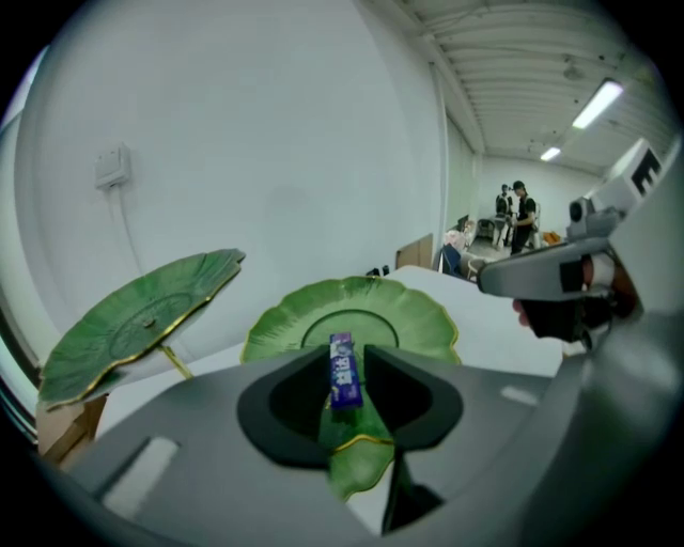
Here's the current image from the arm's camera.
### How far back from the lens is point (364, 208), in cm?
Estimated at 66.9cm.

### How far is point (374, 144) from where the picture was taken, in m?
Depth: 0.609m.

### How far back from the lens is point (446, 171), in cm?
Its depth is about 124.1cm.

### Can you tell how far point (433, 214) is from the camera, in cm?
It's 125.6cm away.

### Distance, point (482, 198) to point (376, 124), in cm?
approx 539.9cm

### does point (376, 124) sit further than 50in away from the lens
No.

